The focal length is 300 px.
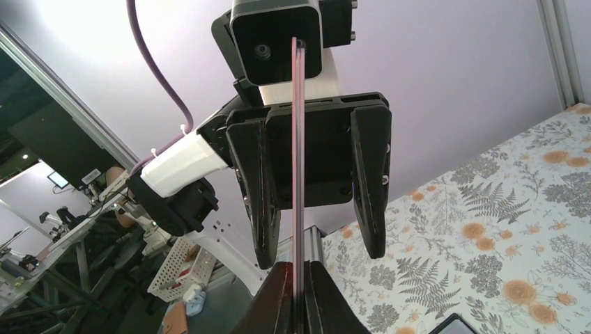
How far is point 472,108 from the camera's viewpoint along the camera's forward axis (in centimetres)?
74.2

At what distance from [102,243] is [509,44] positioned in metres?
3.960

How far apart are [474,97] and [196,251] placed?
1.023 meters

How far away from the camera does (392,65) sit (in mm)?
692

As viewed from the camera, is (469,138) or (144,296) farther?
(144,296)

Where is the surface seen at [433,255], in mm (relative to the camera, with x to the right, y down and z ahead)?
(275, 174, 601)

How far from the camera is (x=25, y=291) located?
2396mm

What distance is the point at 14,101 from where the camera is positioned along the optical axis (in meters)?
3.076

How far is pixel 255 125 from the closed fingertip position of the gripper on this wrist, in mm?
94

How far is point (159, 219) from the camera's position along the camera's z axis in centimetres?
46.4

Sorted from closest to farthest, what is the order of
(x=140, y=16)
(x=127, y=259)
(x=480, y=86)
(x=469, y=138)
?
(x=140, y=16)
(x=480, y=86)
(x=469, y=138)
(x=127, y=259)

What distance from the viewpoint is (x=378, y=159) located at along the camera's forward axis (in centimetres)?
14.4

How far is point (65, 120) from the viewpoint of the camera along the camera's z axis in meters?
0.801

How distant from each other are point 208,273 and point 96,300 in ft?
9.562

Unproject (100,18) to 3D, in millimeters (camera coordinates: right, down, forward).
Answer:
(-429, -330, 645)

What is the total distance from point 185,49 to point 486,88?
2.357ft

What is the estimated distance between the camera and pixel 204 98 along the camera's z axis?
73.1 centimetres

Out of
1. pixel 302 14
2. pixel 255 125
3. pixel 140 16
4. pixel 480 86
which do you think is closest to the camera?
pixel 302 14

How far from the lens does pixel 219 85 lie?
2.351 ft

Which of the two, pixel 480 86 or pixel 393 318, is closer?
pixel 393 318

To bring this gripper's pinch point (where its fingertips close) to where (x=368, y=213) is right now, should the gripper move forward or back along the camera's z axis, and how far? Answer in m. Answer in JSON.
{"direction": "forward", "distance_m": 0.031}

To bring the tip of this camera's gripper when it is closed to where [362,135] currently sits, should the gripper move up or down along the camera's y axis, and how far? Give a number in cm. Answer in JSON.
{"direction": "up", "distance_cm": 5.1}

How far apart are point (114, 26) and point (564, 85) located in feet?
3.435

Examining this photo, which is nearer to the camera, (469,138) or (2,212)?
(469,138)

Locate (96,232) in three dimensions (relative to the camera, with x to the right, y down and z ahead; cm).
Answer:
(-227.2, 71.6, 336.4)

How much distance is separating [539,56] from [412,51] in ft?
0.980

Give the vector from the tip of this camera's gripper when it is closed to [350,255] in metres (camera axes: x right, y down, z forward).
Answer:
(0.131, 0.177, 0.638)
